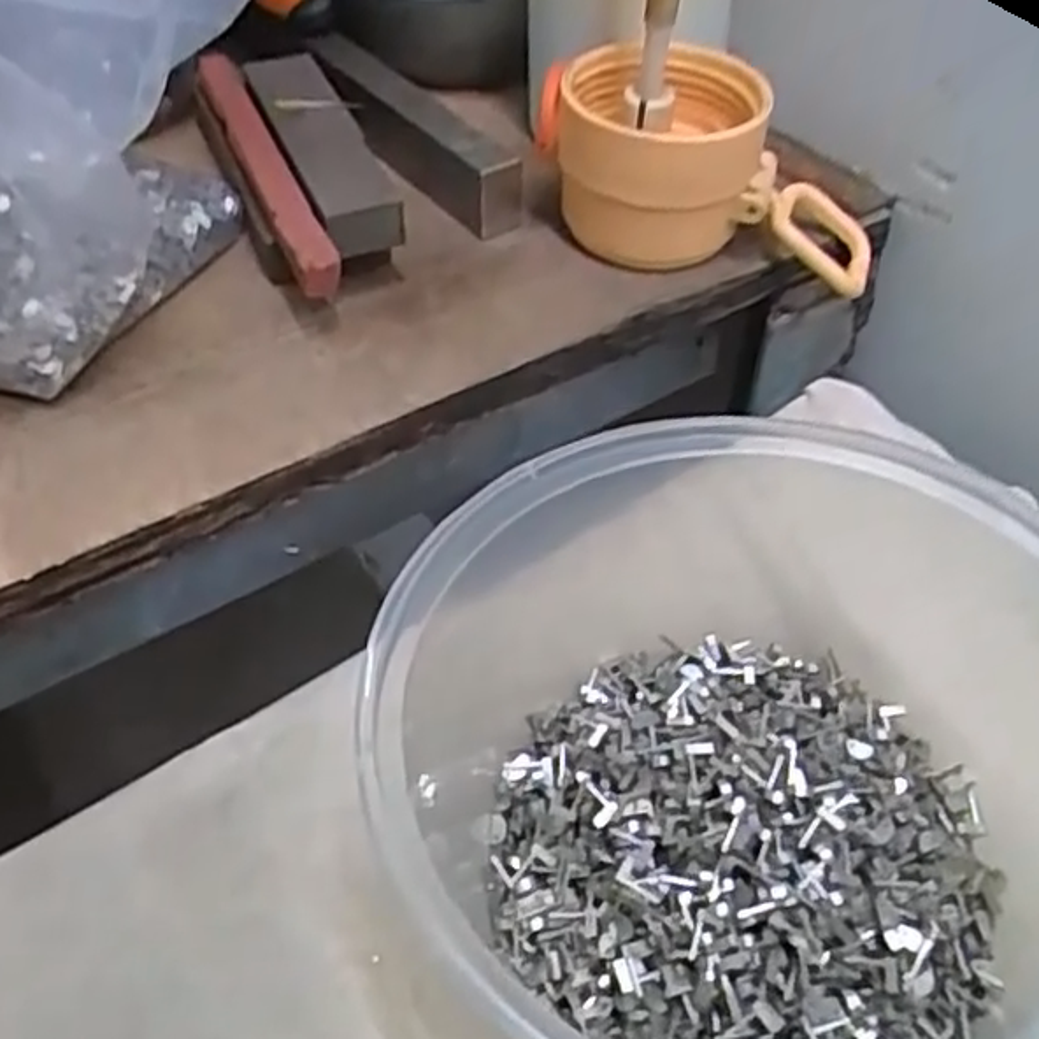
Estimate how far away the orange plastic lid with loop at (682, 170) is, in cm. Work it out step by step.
Endpoints: (560, 198), (869, 240)
Physical size ≈ 9.9 cm
Size in pixels = √((869 - 560)² + (240 - 198)²) = 312 px
Focal length ≈ 1080 px
Depth = focal length · physical size / size in pixels = 1080 · 9.9 / 312 = 34.3 cm
